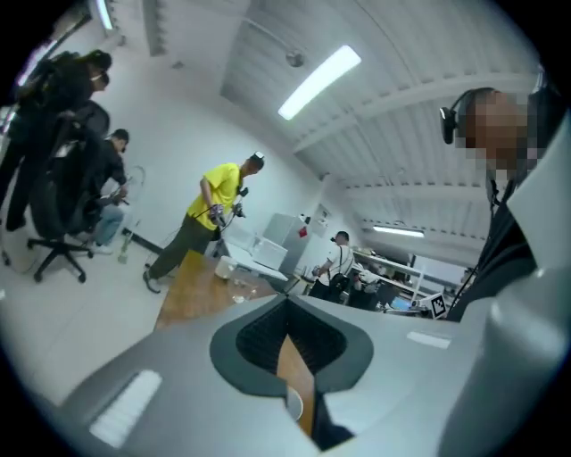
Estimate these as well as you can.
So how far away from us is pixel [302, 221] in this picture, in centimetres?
Roughly 199 cm from the viewpoint.

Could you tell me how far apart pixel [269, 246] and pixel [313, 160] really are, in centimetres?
It's about 223 cm.

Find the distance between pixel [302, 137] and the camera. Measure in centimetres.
Approximately 220 cm.

